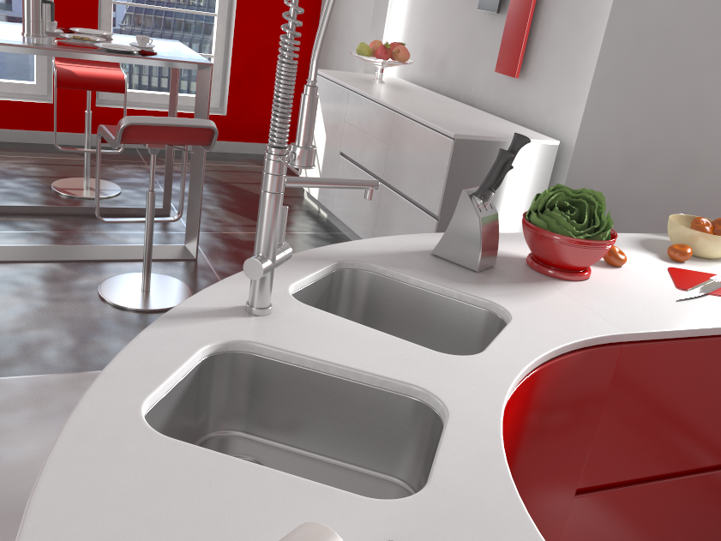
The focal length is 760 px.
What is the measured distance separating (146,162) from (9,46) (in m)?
2.33

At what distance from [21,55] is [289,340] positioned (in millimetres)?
4986

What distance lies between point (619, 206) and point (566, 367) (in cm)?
189

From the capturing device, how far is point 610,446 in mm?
1719

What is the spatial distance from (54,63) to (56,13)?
1.07m

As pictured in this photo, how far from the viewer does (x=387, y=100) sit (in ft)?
13.6

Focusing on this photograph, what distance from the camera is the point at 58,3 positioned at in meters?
5.27

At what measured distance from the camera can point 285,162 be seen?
1.26 m

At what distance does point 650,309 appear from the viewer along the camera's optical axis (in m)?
1.75

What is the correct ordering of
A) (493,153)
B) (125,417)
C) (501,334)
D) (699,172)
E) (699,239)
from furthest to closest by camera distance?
(493,153) > (699,172) > (699,239) > (501,334) > (125,417)

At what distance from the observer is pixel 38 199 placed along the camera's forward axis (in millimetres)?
4422

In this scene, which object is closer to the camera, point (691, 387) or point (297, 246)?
point (691, 387)

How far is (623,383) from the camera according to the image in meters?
1.65

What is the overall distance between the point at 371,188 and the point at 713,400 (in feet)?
3.35

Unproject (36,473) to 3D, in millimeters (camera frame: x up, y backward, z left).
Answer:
(-597, -2201, 952)

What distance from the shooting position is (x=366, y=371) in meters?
1.26

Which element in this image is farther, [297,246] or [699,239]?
[297,246]

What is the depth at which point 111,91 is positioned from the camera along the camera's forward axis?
4393 millimetres

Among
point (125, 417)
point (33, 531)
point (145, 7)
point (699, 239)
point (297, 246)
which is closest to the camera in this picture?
point (33, 531)

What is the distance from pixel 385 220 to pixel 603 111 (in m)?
1.29

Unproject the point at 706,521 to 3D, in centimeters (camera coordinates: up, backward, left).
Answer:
(-66, -201, -91)

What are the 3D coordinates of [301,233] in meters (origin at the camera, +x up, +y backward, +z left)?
(0.22, -4.59, 0.36)

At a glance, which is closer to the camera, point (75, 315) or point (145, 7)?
point (75, 315)
